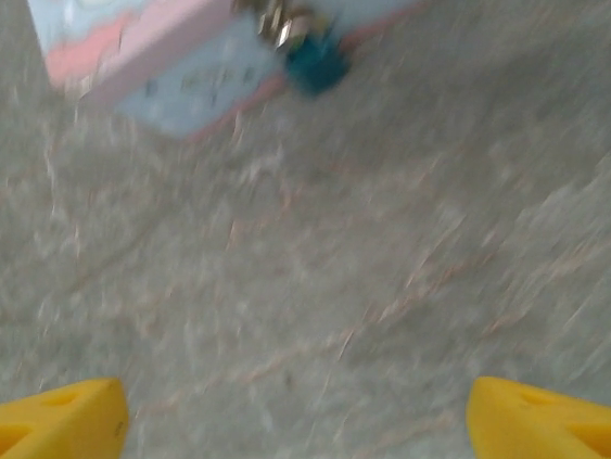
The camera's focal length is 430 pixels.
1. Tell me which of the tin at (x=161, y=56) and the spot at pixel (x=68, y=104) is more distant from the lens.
The spot at pixel (x=68, y=104) is the farther one.
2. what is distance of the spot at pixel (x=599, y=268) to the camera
Maybe 15.7 centimeters.
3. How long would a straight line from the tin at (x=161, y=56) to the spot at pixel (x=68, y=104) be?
It's about 14.4 centimeters.
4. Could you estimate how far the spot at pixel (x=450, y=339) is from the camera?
Maybe 17.2 centimeters.
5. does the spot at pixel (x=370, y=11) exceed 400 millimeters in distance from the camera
no
